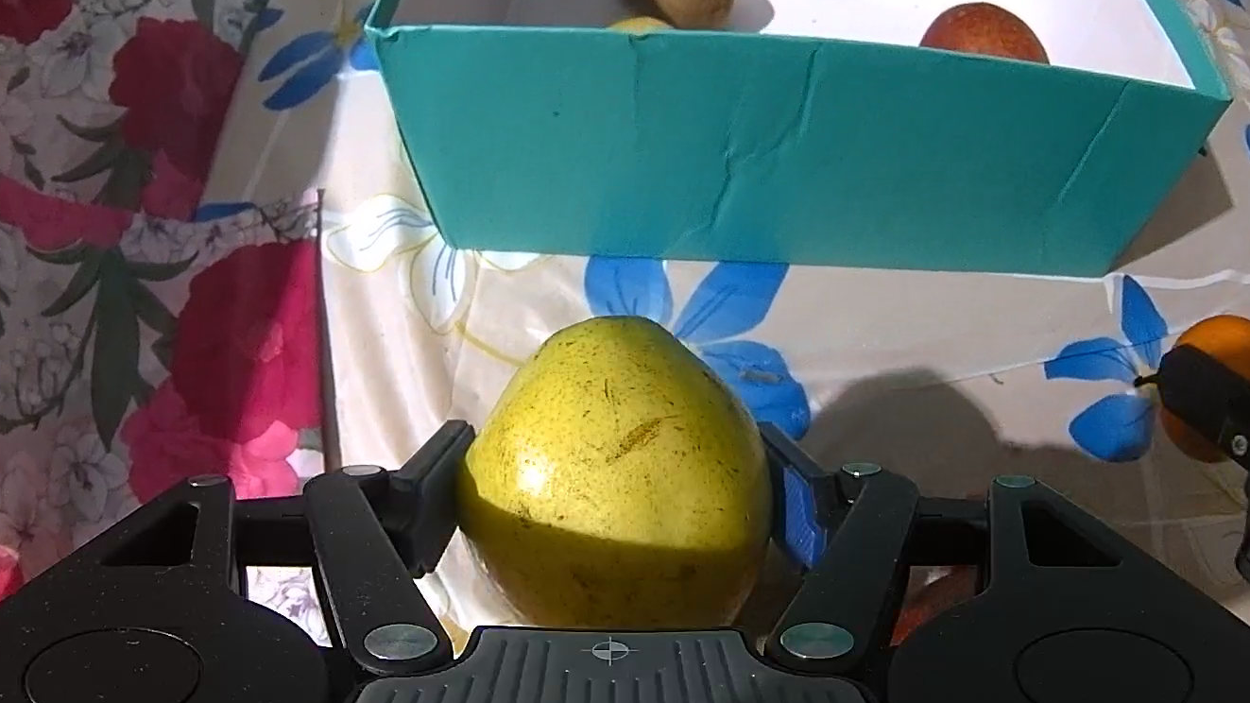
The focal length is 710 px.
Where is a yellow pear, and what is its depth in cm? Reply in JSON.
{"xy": [613, 484], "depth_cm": 10.2}
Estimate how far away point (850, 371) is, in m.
0.242
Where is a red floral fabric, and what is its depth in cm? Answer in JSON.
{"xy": [62, 348], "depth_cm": 22.8}
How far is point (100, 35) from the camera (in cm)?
26.2
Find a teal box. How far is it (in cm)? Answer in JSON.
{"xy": [802, 134], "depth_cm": 20.5}
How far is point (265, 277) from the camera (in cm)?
27.5
